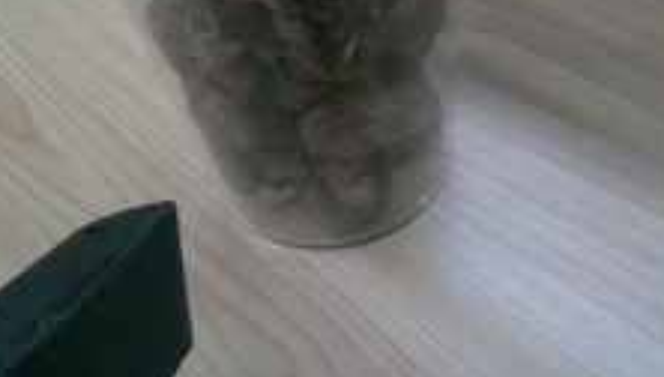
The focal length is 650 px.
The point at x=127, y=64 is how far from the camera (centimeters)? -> Around 17.6 centimeters.
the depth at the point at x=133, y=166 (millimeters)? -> 157 millimeters.
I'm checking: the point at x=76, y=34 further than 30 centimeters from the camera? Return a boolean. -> False
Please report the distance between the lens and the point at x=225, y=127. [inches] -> The camera is 4.7 inches from the point at x=225, y=127.
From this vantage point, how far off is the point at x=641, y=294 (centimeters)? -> I'd estimate 12.1 centimeters.
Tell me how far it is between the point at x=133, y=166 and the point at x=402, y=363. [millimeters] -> Just about 78 millimeters.
